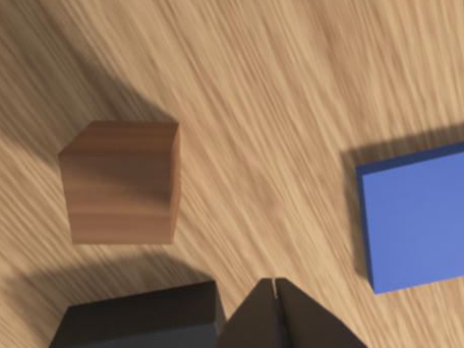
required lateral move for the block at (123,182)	Left
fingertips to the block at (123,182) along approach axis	1.1 centimeters
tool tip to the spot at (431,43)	10.8 centimeters
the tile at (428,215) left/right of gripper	Right
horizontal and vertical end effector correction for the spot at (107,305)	7.6 centimeters left; 5.2 centimeters down
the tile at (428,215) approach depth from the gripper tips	4.7 centimeters
